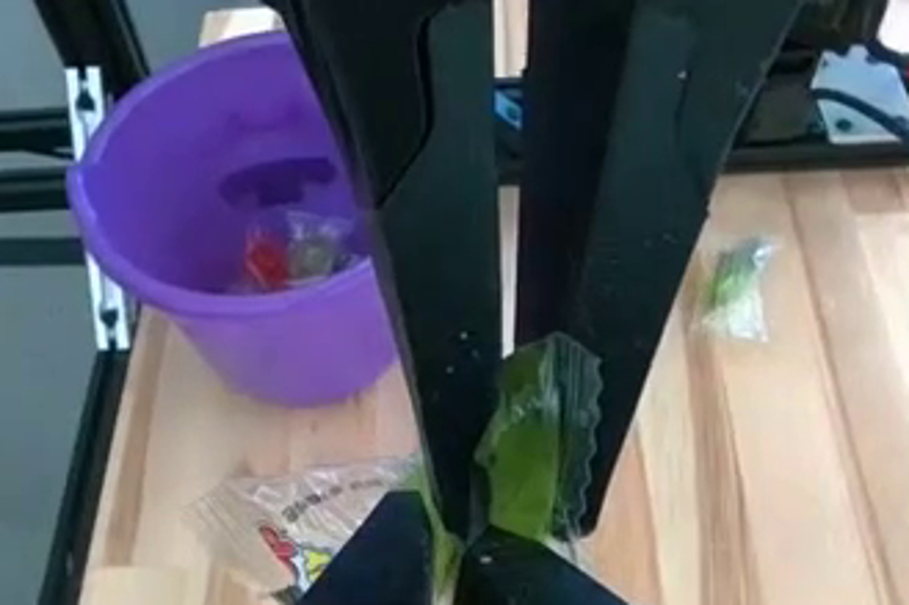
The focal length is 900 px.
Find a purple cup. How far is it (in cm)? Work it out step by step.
Pixel: (214, 150)
Endpoints: (157, 76), (306, 403)
Size in the image = sqrt((306 - 157)**2 + (403 - 76)**2) = 359 px
Real size ~ 17.0 cm
Depth = focal length * real size / size in the image = 900 * 17.0 / 359 = 42.6 cm
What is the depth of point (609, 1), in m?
0.08
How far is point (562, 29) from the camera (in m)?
0.09
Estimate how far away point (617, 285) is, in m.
0.08
